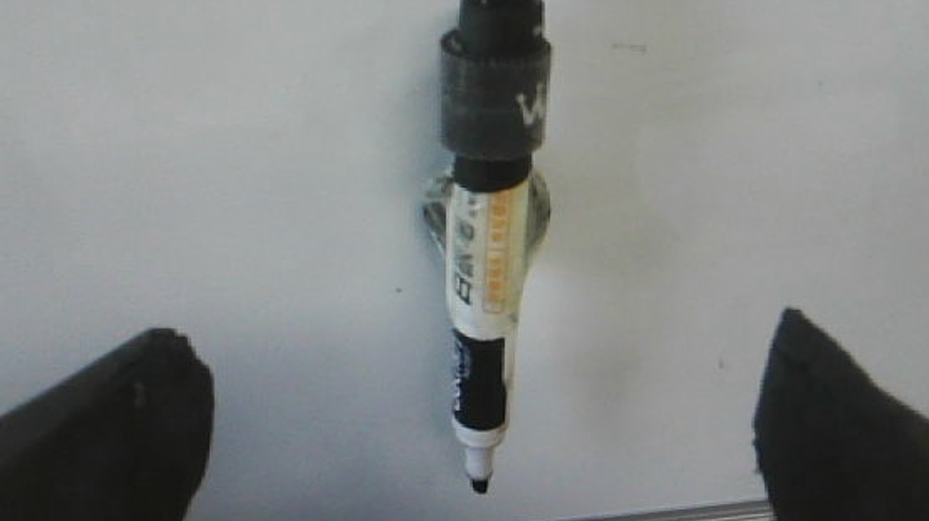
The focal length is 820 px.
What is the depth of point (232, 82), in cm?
18.3
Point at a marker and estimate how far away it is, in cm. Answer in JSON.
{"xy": [488, 206], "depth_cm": 16.9}
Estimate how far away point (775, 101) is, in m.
0.18
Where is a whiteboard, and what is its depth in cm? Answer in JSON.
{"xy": [193, 30], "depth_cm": 17.7}
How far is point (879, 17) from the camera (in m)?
0.17
